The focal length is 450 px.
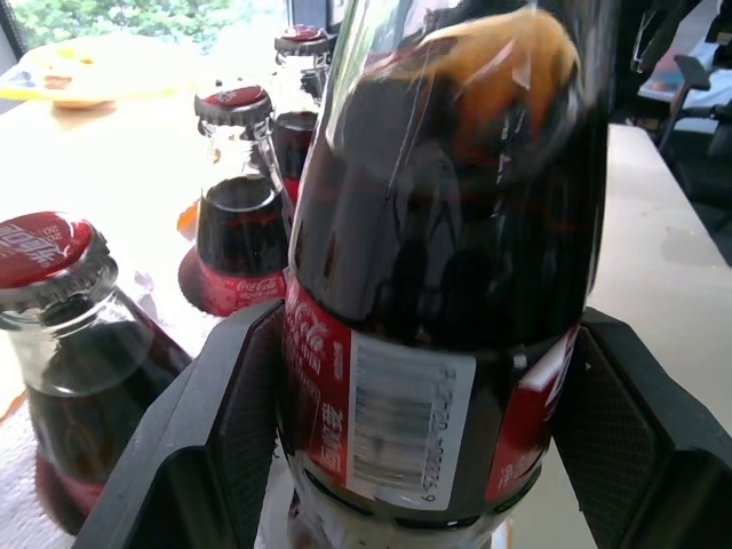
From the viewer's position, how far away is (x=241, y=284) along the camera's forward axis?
180 millimetres

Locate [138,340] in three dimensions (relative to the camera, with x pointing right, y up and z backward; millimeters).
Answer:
(-55, -15, -107)

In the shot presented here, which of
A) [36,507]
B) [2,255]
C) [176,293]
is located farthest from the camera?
[176,293]

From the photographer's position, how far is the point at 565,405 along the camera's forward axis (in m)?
0.079

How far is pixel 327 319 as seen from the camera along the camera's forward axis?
0.064 metres

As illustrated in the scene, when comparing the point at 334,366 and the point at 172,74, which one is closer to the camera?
the point at 334,366

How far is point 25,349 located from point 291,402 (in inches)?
2.41

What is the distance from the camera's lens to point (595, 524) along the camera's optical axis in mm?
71

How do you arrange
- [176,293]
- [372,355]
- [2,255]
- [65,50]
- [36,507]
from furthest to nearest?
[65,50]
[176,293]
[36,507]
[2,255]
[372,355]

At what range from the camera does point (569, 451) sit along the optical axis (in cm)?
7.8

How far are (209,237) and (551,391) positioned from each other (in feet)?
0.474

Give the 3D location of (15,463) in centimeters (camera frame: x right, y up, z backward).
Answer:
(-10.9, -5.8, -13.7)

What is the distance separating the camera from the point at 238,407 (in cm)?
6.6

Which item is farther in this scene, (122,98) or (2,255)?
(122,98)

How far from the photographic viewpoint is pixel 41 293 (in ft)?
0.283

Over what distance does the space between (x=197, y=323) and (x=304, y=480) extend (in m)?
0.121

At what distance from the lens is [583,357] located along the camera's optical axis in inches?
2.96

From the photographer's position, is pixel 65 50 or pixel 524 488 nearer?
pixel 524 488

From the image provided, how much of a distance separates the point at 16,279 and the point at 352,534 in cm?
7.9

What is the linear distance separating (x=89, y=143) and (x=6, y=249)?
0.449 meters

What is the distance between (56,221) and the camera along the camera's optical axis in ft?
0.318

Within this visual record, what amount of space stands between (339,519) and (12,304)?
0.074 m

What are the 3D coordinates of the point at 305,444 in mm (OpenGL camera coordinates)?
(-10, -28, -75)
